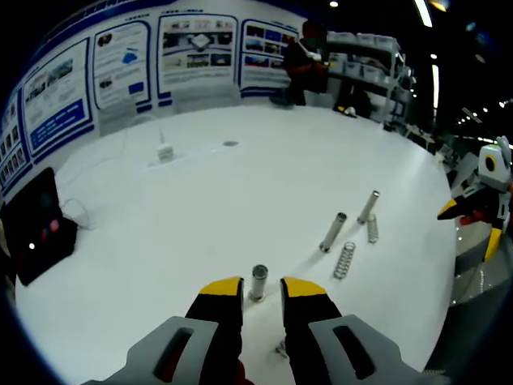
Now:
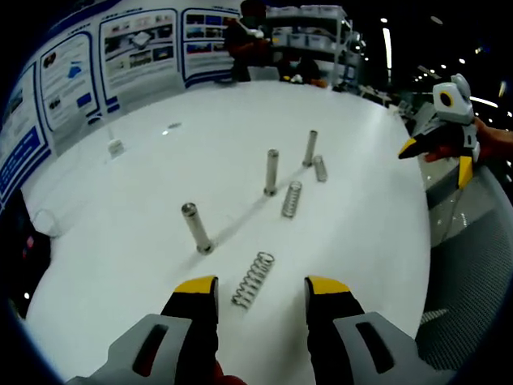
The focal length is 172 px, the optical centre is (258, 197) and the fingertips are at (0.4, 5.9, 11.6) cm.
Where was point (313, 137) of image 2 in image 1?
[374, 198]
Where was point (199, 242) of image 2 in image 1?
[253, 292]
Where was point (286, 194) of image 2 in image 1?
[340, 254]
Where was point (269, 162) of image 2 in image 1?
[335, 224]
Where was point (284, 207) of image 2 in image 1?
[336, 268]
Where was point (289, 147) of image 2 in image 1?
[341, 194]
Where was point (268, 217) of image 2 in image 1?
[320, 275]
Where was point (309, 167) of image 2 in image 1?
[362, 224]
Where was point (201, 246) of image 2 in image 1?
[253, 295]
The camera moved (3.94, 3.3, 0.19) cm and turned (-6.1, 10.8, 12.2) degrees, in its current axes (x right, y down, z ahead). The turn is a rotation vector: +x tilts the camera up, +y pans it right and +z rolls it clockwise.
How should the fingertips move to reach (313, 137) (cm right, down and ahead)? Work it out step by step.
Same point in image 1: (374, 198)
Lens distortion: too large to triangulate
Estimated depth ~ 22.6 cm
Right of the camera ~ 7.8 cm
Down from the camera ~ -8.6 cm
Offset = (right, down, depth) - fingertips = (7.8, -8.6, 22.6) - (0.4, 5.9, 11.6) = (7.4, -14.5, 11.0) cm
Between the fingers? no
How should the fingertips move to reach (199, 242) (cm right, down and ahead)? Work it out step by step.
Same point in image 1: (253, 292)
Lens distortion: too large to triangulate
Estimated depth ~ 13.9 cm
Right of the camera ~ -5.1 cm
Down from the camera ~ 3.9 cm
Offset = (right, down, depth) - fingertips = (-5.1, 3.9, 13.9) - (0.4, 5.9, 11.6) = (-5.5, -2.0, 2.3) cm
Between the fingers? no
